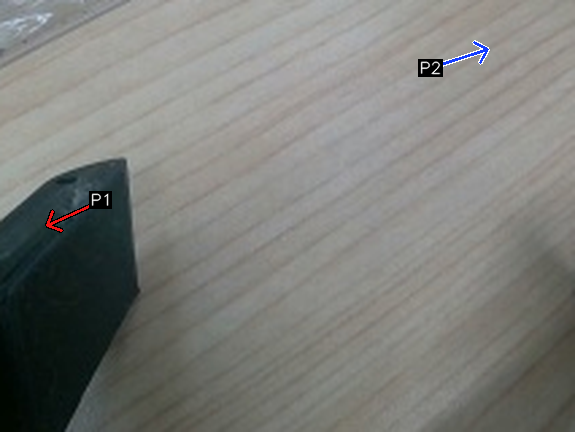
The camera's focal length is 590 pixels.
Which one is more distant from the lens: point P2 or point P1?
Point P2
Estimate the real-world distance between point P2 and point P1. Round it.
Roughly 10 cm
